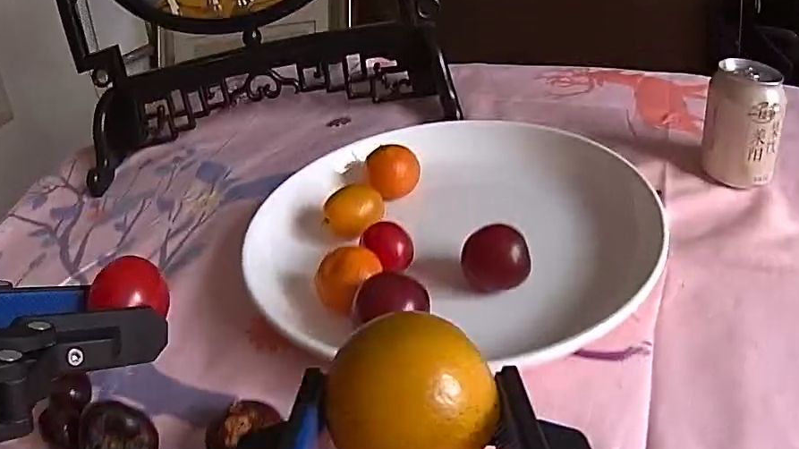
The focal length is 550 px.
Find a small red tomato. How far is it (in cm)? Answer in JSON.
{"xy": [390, 243], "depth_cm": 31.4}
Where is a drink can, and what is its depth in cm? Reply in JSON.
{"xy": [748, 94], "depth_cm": 33.2}
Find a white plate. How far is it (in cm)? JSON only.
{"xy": [590, 215], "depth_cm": 35.0}
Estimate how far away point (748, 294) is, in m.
0.276
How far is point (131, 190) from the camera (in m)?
0.492
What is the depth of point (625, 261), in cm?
29.6
